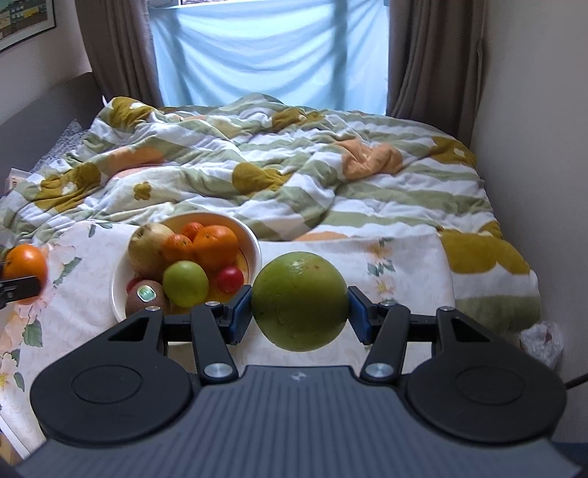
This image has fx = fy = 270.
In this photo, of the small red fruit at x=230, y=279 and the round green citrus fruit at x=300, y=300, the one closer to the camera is the round green citrus fruit.
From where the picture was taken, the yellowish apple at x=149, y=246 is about 11.3 in away.
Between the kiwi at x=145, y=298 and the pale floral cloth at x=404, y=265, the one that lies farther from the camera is the pale floral cloth.
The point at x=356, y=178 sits 30.8 in from the camera.
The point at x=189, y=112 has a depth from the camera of 47.8 in.
